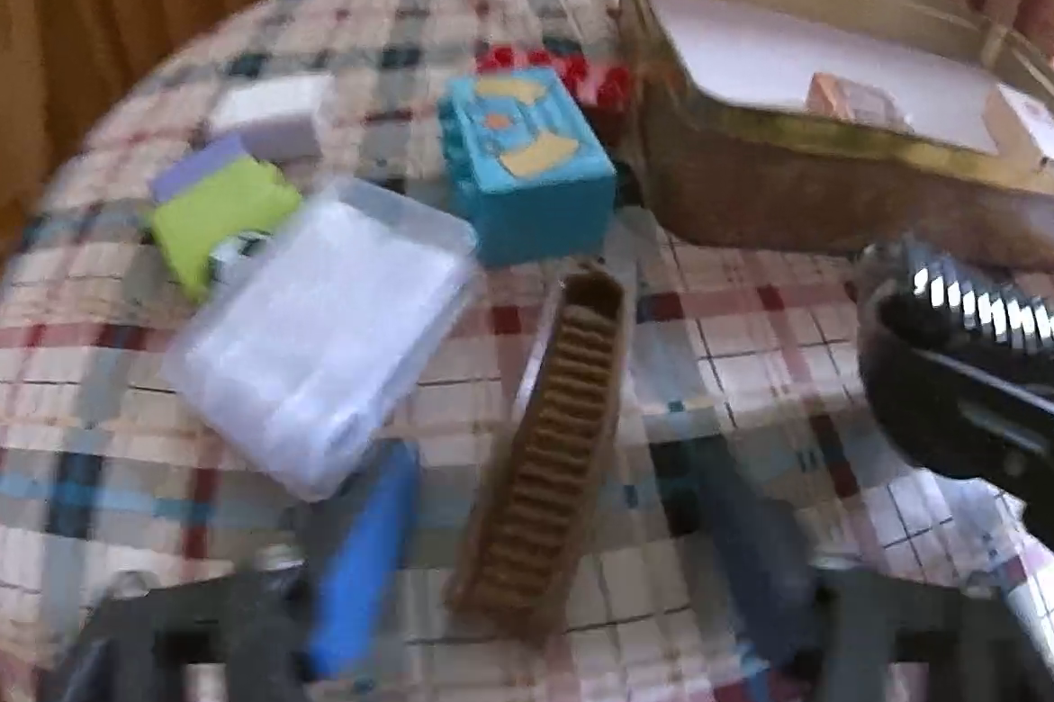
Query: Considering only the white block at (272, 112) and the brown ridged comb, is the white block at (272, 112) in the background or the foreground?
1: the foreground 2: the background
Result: 2
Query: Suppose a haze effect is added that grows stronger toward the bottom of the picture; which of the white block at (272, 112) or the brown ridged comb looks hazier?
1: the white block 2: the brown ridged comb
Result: 2
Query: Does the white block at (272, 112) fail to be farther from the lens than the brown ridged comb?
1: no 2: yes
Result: 1
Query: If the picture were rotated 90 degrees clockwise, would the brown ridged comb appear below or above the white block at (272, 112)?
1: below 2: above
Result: 1
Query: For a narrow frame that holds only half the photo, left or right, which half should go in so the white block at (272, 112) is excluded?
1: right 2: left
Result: 1
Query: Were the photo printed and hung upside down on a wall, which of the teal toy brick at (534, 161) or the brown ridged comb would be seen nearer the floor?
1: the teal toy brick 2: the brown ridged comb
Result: 1
